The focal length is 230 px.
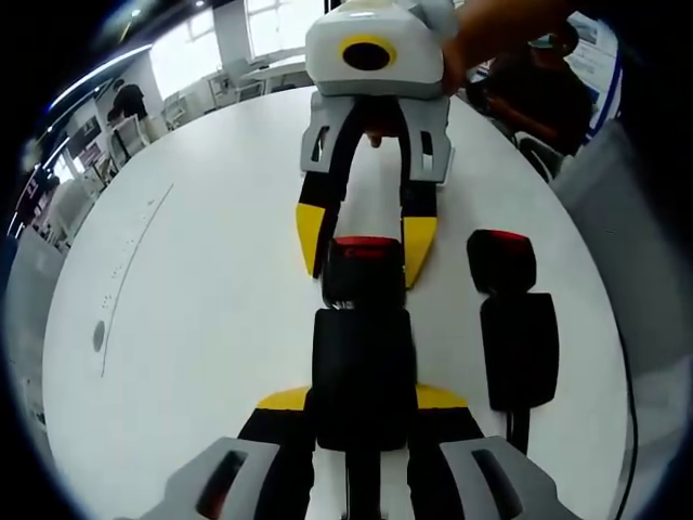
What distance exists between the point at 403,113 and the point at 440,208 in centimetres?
9.8

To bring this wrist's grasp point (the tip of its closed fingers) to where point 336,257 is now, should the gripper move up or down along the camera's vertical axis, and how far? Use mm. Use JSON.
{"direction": "up", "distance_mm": 71}

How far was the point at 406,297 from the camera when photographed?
0.500ft

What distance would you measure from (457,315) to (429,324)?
2.2 centimetres

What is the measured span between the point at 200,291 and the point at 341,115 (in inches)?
6.78

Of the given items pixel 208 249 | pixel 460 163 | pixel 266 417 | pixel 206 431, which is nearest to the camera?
pixel 266 417

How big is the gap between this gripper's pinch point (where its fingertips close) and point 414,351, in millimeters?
39

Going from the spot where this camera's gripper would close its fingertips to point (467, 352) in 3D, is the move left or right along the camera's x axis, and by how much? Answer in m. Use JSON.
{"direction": "right", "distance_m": 0.067}

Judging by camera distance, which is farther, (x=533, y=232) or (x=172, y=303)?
(x=533, y=232)

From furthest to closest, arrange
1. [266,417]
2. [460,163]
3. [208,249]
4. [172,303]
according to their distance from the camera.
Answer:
[460,163] → [208,249] → [172,303] → [266,417]

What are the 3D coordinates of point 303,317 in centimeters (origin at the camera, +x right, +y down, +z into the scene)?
(-3.6, 2.6, 14.7)

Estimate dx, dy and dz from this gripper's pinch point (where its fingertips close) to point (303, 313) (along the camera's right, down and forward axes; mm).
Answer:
(-40, -35, 33)

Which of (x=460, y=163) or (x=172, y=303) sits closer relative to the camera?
(x=172, y=303)

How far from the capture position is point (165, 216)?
0.21m

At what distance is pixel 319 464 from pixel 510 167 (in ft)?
1.25

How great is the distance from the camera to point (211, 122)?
390 millimetres

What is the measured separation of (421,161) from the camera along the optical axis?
125 mm

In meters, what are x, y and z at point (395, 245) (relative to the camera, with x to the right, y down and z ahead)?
(0.024, -0.021, 0.143)

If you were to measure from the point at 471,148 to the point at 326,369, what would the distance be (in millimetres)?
325

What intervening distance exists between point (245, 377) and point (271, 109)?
49.8 cm

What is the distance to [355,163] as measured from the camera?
23.2 cm

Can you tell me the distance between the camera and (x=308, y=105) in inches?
14.02

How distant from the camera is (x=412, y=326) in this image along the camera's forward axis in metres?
0.14

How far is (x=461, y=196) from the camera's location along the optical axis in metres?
0.20

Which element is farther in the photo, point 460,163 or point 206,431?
point 460,163

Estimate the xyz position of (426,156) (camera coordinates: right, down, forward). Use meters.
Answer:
(0.043, -0.076, 0.125)

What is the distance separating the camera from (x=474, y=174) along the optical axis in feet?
0.73
